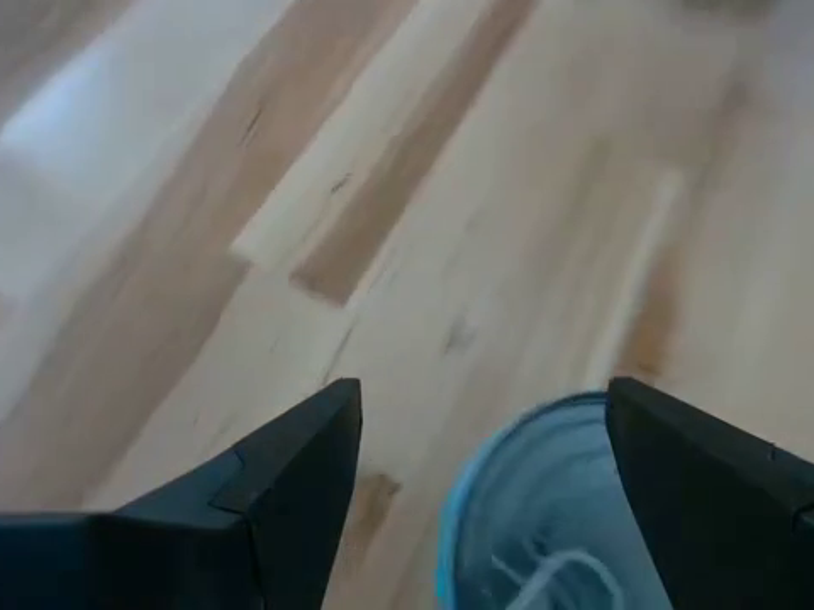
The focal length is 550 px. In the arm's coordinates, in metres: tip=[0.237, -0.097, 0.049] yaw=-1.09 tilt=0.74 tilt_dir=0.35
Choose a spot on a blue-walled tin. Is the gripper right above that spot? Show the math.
Blue-walled tin: pixel (489, 510)
Going straight down, the gripper lands at: (450, 450)
Gap right in the image: about 0.011 m
Gap up in the image: about -0.017 m
Image right, in the arm's axes = (cos(yaw), sin(yaw)) = (cos(-1.09), sin(-1.09)) = (0.462, -0.887)
Image up, in the arm's axes = (-sin(yaw), cos(yaw)) = (0.887, 0.462)
Move = gap right * image right + gap up * image up = 0.011 * (0.462, -0.887) + (-0.017) * (0.887, 0.462) = (-0.010, -0.018) m
Goal = tip + move = (0.237, -0.097) + (-0.010, -0.018) = (0.227, -0.115) m
Length of the move = sqrt((-0.010)^2 + (-0.018)^2) = 0.021 m
Lined up (within 0.02 m)? 0.021 >= 0.02, so no
